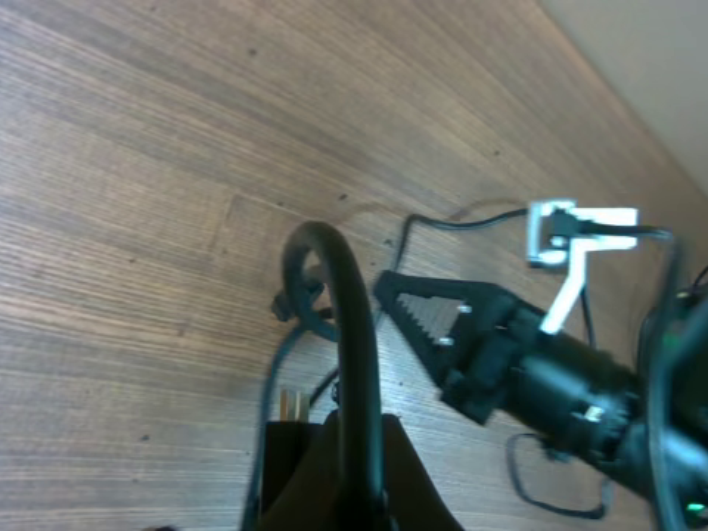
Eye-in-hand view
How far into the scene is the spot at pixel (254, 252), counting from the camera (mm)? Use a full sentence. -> The spot at pixel (254, 252) sits 295 mm from the camera.
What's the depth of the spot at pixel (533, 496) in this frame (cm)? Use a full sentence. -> The distance between the lens and the spot at pixel (533, 496) is 48.2 cm.
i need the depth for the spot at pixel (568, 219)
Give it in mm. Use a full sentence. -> Relative to the camera, the spot at pixel (568, 219) sits at a depth of 257 mm.
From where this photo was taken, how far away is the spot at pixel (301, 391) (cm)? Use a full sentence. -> From where the picture was taken, the spot at pixel (301, 391) is about 31.9 cm away.
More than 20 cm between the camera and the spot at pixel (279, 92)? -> yes
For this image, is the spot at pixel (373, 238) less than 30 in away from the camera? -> yes
